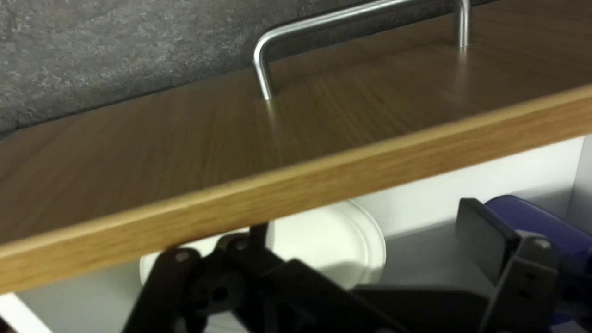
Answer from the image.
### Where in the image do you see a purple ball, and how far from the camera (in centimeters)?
The camera can't see the purple ball from here.

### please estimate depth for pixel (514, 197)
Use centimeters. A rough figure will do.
29 cm.

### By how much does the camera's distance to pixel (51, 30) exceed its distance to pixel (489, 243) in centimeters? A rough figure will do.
69 cm.

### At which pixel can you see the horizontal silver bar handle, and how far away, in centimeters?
(333, 17), 16 cm

